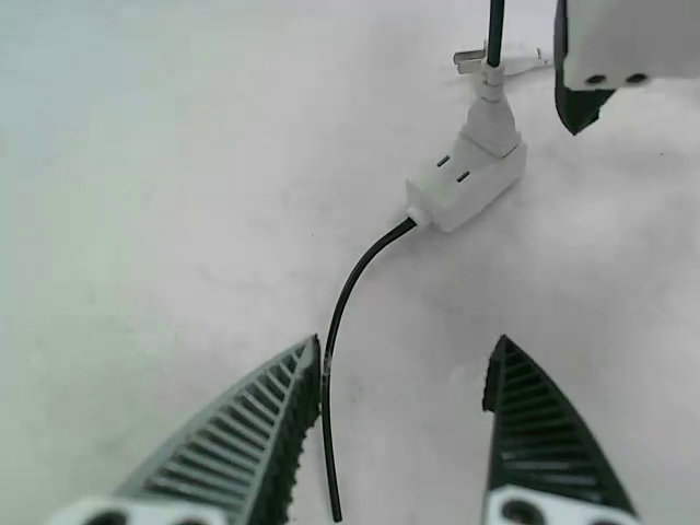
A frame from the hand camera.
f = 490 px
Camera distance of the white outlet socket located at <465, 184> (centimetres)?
20.5 cm
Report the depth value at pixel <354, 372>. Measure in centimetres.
20.1 cm
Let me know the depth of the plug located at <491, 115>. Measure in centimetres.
18.9 cm
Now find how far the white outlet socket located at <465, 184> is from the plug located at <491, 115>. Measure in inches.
1.1 in
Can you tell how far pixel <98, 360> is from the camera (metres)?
0.232 m
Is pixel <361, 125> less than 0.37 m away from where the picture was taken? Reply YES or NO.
YES
